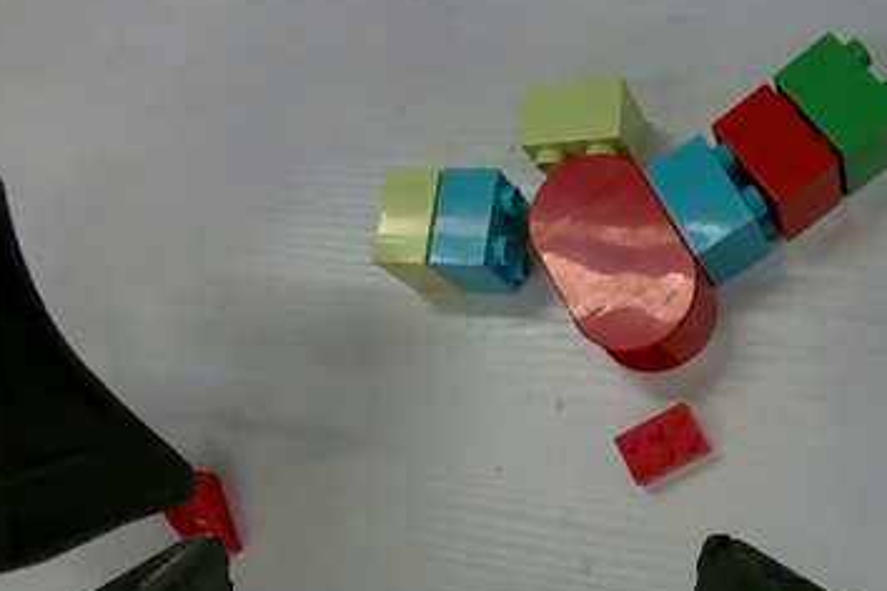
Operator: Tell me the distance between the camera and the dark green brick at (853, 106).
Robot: 0.263 meters
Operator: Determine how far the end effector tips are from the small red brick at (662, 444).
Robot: 0.157 meters
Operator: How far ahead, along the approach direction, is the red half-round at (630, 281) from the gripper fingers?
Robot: 0.132 meters
